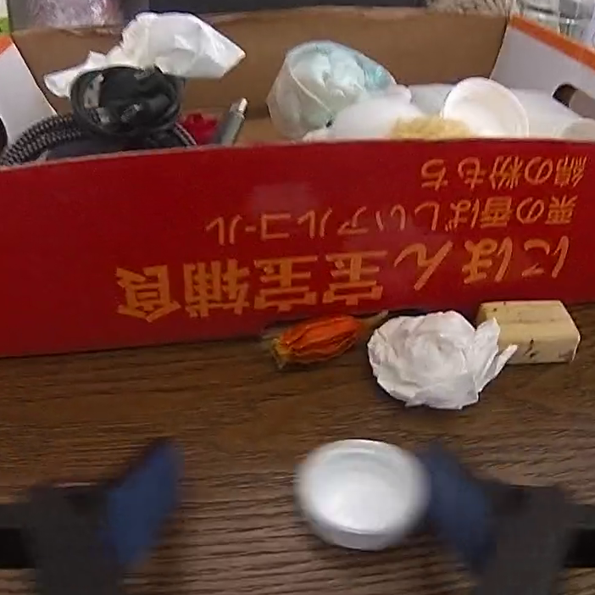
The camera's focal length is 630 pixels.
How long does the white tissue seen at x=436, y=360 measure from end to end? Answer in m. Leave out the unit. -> 0.043
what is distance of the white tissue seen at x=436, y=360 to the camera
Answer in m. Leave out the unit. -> 0.183
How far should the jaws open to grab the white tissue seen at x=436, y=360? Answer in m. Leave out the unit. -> 0.030
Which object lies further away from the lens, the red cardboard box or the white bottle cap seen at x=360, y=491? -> red cardboard box
